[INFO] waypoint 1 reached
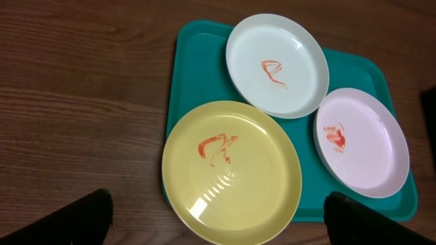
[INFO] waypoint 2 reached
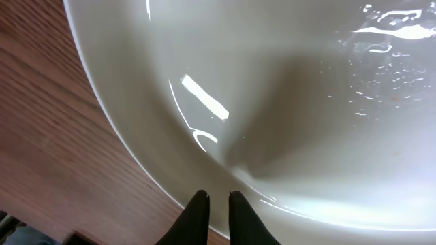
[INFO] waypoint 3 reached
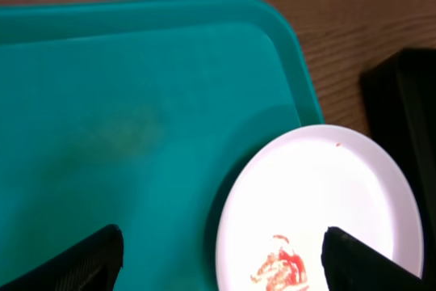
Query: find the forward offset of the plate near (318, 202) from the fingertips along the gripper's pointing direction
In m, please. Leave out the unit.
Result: 0.111
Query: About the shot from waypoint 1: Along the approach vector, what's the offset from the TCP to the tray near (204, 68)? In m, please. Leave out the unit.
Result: 0.279
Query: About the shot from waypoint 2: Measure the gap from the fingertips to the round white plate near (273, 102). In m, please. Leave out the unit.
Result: 0.048
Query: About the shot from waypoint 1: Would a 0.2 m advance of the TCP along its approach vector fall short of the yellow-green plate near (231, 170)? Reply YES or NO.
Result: NO.
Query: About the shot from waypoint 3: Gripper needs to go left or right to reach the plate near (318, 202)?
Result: right
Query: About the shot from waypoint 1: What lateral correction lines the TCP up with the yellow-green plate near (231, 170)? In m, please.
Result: right 0.018
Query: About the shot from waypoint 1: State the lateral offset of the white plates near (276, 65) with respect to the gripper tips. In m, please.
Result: right 0.099
